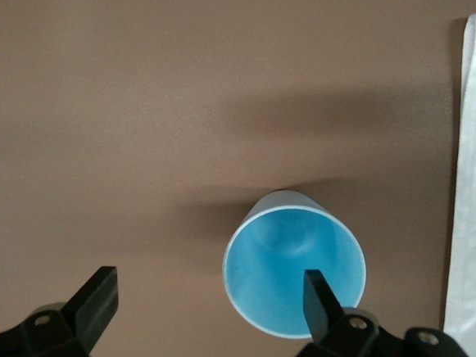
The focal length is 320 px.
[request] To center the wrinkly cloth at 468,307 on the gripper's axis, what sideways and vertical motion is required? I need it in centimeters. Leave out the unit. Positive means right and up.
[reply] (19.3, -5.5)
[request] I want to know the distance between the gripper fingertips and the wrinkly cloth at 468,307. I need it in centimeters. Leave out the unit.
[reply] 21.5
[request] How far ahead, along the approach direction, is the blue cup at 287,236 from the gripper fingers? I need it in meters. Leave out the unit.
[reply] 0.089
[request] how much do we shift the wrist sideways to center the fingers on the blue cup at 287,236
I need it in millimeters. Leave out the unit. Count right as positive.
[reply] 56
